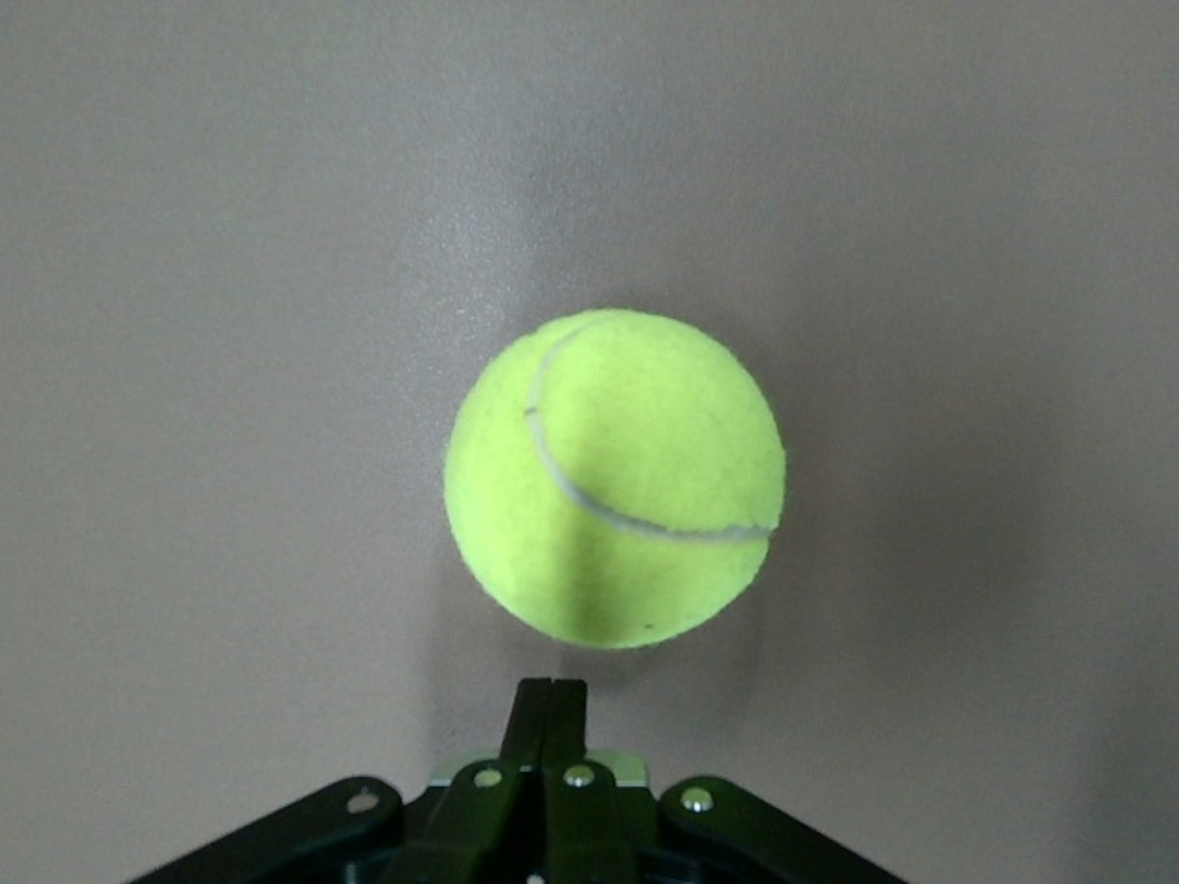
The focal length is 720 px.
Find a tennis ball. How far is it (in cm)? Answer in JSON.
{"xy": [616, 479], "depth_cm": 11.5}
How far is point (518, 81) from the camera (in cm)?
16.3
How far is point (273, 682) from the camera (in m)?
0.183
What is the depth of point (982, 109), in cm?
15.7
